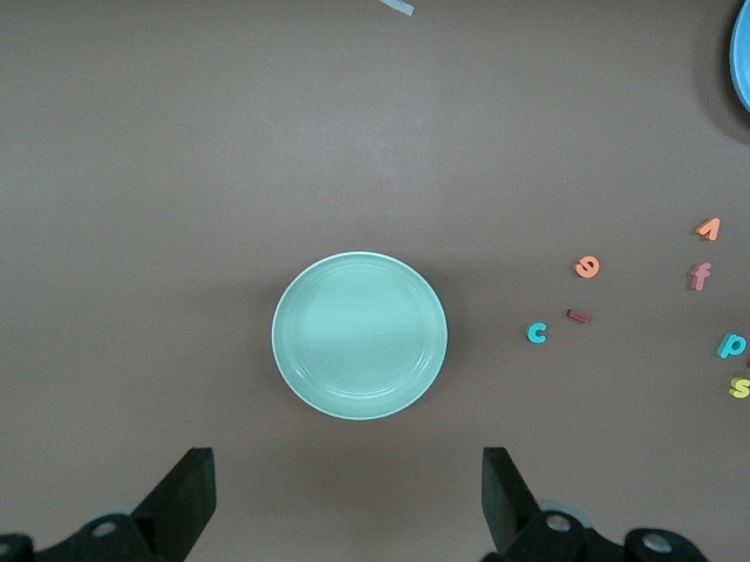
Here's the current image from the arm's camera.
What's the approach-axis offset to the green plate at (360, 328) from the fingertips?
Roughly 36.9 centimeters
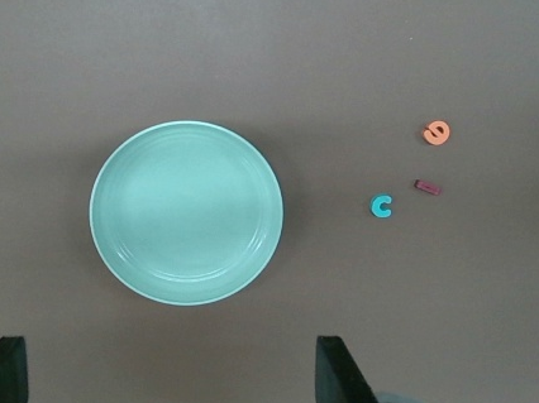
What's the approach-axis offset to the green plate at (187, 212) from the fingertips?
Roughly 35.9 centimeters
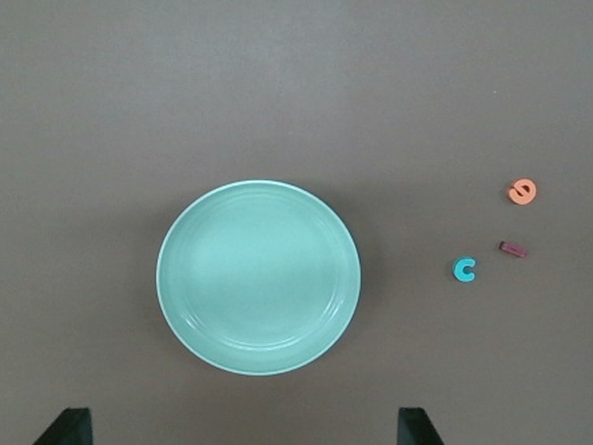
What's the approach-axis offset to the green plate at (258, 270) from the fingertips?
Roughly 35.9 centimeters
